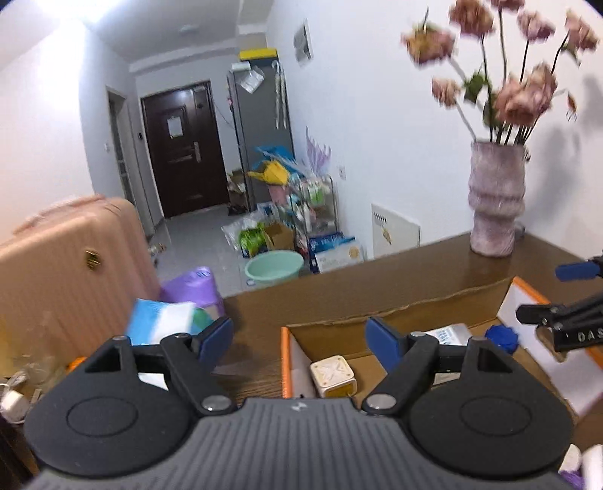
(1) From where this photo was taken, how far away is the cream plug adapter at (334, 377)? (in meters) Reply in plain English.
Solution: Approximately 0.28 metres.
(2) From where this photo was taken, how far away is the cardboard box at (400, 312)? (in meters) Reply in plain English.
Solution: Approximately 0.32 metres.
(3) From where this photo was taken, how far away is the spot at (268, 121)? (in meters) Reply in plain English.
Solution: Approximately 2.68 metres.
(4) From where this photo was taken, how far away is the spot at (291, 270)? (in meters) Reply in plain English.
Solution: Approximately 1.90 metres.
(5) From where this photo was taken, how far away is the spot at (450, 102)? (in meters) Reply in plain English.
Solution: Approximately 0.44 metres.
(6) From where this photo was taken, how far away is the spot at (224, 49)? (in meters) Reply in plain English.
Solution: Approximately 3.41 metres.
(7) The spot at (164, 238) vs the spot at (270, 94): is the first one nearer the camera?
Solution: No.
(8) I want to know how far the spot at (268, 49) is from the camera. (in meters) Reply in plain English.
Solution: The depth is 2.48 metres.
